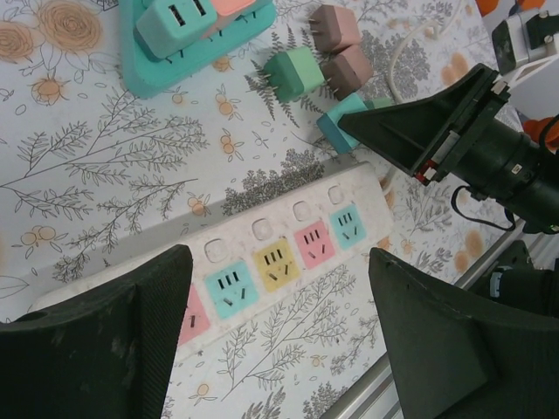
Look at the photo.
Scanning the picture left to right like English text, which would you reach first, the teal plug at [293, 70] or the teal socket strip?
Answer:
the teal socket strip
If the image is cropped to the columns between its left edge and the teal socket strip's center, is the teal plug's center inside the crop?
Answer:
no
